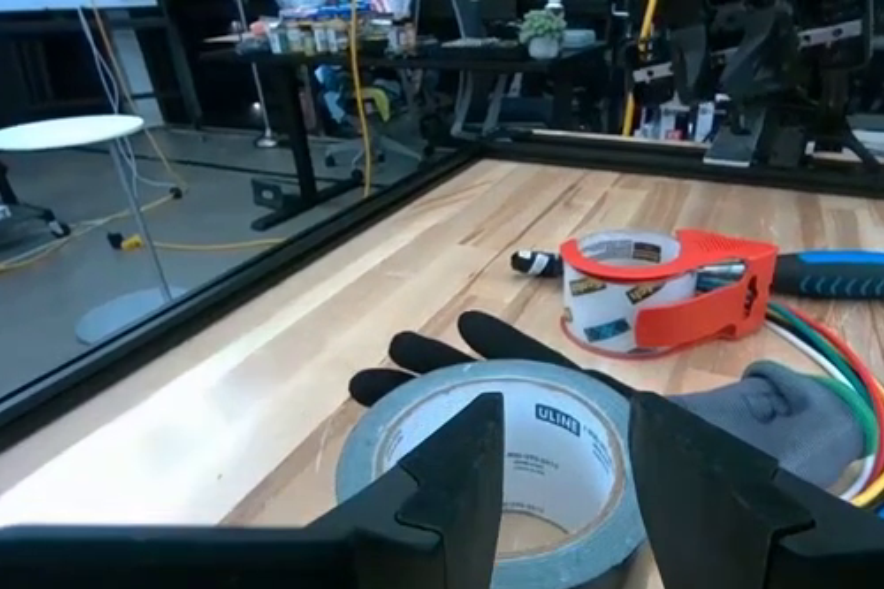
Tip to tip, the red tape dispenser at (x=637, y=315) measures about 12.9 cm.
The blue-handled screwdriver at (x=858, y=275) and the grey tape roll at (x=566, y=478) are 30.2 cm apart.
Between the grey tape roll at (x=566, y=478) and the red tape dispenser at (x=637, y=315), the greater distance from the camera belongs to the red tape dispenser.
